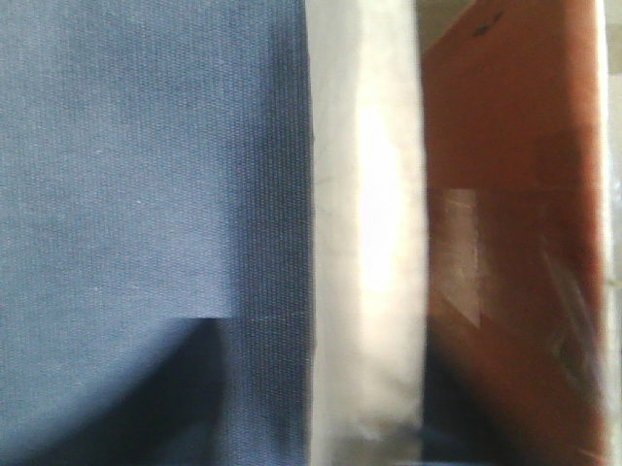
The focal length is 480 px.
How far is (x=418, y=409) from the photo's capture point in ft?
0.258

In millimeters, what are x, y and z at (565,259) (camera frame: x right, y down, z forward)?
(50, 9, 91)

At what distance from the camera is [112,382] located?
210mm

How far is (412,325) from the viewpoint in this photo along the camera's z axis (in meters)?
0.078

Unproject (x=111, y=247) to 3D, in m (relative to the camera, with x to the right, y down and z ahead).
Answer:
(-0.086, 0.016, 0.219)

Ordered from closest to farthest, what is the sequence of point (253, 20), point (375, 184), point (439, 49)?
1. point (375, 184)
2. point (439, 49)
3. point (253, 20)

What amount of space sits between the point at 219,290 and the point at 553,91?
0.162 meters

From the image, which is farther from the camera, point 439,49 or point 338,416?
point 439,49

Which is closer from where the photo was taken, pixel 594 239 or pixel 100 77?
pixel 594 239

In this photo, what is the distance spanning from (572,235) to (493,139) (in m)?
0.039

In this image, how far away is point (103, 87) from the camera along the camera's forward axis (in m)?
0.215

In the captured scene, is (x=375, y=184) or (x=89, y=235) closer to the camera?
(x=375, y=184)

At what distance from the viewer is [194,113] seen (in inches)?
8.52

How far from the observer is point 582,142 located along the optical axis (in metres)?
0.083

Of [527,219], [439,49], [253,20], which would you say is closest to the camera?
[527,219]

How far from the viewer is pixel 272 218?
0.710 ft

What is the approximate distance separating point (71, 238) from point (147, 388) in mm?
160

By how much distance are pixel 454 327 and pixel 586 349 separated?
79mm

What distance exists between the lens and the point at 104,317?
8.50 inches

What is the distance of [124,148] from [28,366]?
105 millimetres

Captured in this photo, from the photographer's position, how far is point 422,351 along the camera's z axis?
0.081 metres

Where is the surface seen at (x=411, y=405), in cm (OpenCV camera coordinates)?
(1.8, 3.2, 7.8)
